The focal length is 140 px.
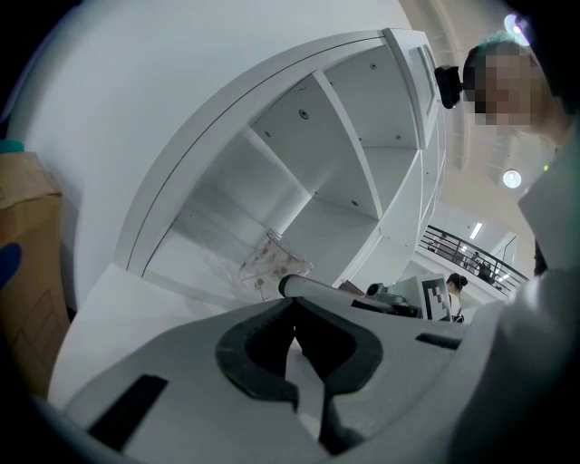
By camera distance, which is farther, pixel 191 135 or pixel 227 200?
pixel 227 200

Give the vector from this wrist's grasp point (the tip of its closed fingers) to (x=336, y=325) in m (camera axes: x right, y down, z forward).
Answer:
(0.015, -0.006, -0.051)

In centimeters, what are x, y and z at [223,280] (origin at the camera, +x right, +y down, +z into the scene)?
(-9.8, 7.1, 18.0)

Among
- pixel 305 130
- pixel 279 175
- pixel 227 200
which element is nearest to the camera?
pixel 305 130

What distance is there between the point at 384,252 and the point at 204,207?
999 millimetres

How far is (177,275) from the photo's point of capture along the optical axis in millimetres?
120

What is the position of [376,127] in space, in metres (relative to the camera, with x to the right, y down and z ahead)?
(0.233, -0.285, 0.285)

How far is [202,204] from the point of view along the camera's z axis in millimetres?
281

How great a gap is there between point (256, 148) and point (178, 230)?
0.856 ft

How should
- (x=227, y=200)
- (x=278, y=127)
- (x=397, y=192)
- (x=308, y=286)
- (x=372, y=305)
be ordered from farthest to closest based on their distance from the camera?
(x=227, y=200)
(x=397, y=192)
(x=278, y=127)
(x=308, y=286)
(x=372, y=305)

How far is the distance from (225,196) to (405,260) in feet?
3.266

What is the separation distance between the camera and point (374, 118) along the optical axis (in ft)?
0.872

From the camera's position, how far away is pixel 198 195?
0.884 ft

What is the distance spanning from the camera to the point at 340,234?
0.287 m

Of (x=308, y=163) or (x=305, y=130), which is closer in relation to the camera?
(x=305, y=130)

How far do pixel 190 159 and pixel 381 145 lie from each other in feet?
1.524

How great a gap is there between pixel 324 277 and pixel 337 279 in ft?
0.085

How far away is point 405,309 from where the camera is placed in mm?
88

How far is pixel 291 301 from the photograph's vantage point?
0.322 feet

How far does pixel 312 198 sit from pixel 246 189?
197 mm

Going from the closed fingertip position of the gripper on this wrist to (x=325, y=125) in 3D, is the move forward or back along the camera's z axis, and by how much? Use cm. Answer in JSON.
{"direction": "forward", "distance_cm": 3.0}

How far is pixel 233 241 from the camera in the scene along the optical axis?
31.8 centimetres

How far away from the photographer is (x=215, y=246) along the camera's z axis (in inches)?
9.14

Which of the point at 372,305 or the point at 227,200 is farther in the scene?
the point at 227,200

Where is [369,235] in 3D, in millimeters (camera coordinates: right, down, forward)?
(150, 7, 244)

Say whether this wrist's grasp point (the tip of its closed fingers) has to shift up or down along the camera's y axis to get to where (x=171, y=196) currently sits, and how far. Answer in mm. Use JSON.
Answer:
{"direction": "up", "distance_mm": 80}

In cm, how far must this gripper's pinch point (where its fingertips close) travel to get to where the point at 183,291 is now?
11.7
